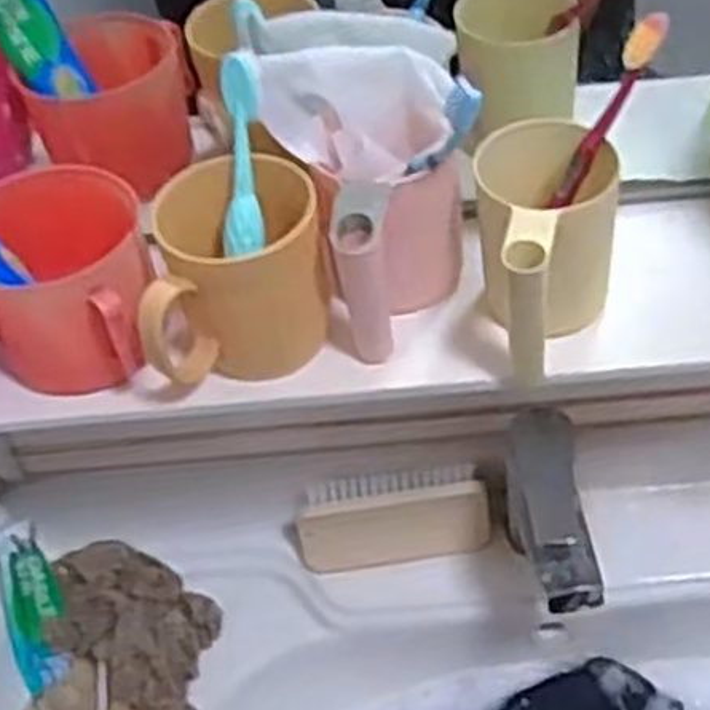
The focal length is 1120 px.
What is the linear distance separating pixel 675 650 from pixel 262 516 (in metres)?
0.337

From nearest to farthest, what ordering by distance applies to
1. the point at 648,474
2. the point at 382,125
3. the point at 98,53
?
the point at 382,125 → the point at 98,53 → the point at 648,474

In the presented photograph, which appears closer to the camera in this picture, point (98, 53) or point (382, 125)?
point (382, 125)

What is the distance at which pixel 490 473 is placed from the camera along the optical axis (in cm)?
82.7

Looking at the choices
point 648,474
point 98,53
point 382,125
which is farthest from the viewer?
point 648,474

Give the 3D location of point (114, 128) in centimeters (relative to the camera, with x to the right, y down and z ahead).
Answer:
(-14.3, -13.8, 69.1)

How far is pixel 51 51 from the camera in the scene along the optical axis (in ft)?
2.374

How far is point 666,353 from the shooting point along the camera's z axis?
2.025 ft

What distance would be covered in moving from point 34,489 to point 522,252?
19.77 inches

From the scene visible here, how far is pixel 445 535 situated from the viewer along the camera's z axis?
2.781ft

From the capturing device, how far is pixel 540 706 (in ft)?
2.813

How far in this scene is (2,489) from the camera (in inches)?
34.55

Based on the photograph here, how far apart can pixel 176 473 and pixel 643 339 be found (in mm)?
411

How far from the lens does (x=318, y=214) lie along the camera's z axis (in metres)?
0.587

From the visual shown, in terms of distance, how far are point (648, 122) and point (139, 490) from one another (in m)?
0.475

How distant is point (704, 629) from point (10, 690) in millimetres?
513

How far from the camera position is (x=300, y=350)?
629mm

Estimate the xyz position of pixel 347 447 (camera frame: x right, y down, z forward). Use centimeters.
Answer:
(-0.3, 6.7, 82.3)

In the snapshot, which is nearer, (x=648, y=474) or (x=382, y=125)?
(x=382, y=125)

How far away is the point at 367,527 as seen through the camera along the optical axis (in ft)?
2.782

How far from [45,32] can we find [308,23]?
0.191 metres

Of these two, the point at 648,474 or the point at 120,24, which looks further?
the point at 648,474

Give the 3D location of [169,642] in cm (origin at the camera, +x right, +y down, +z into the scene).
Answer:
(-13.0, 20.7, 83.9)
